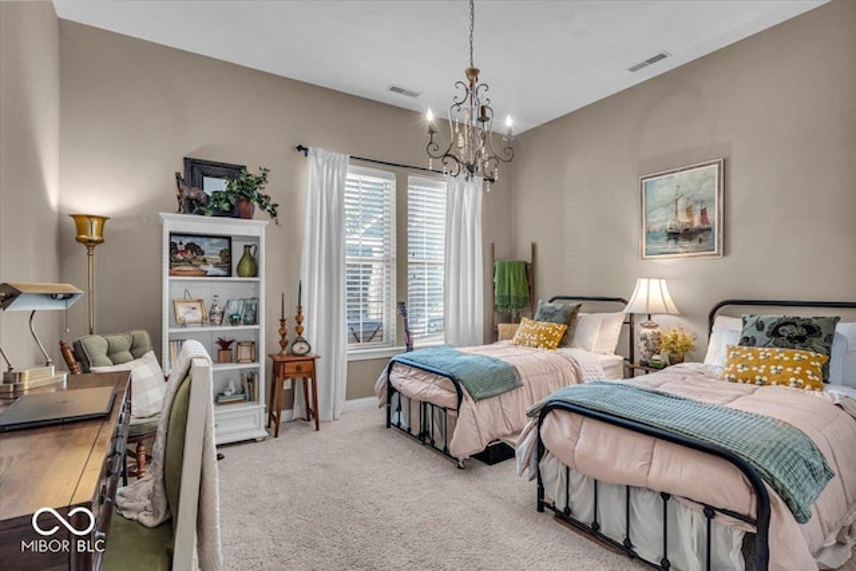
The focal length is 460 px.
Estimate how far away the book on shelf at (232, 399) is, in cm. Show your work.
Endpoints: (215, 399), (246, 398)
Physical size ≈ 24.7 cm
Apparent size = √((246 − 215)² + (399 − 398)²) = 31 px
Distance = focal length × physical size ÷ apparent size = 460 × 24.7 ÷ 31 = 366.5 cm
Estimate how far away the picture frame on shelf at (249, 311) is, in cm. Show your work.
Endpoints: (250, 298), (249, 325)
Physical size ≈ 22.6 cm
Apparent size = √((250 − 249)² + (325 − 298)²) = 27 px
Distance = focal length × physical size ÷ apparent size = 460 × 22.6 ÷ 27 = 385.0 cm
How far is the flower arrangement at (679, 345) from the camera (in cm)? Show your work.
Endpoints: (677, 327), (677, 363)
Physical size ≈ 29.9 cm
Apparent size = 363 − 327 = 36 px
Distance = focal length × physical size ÷ apparent size = 460 × 29.9 ÷ 36 = 382.1 cm
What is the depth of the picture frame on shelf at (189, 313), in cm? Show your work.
Endpoints: (173, 312), (205, 312)
Physical size ≈ 25.3 cm
Apparent size = 205 − 173 = 32 px
Distance = focal length × physical size ÷ apparent size = 460 × 25.3 ÷ 32 = 363.7 cm
